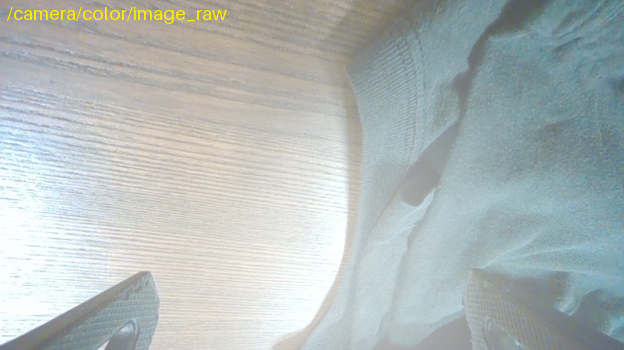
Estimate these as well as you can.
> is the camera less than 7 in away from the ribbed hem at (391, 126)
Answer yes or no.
Yes.
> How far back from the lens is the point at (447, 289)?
6.8 in.
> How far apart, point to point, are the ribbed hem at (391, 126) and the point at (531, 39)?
2.3 in.
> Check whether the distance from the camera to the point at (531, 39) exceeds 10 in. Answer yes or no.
No.
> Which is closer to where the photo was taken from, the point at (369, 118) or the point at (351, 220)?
The point at (369, 118).
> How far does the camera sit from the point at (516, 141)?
5.3 in.
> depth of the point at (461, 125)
5.0 in.
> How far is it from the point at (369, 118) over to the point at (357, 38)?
1.1 in.
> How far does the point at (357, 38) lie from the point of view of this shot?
4.2 in.
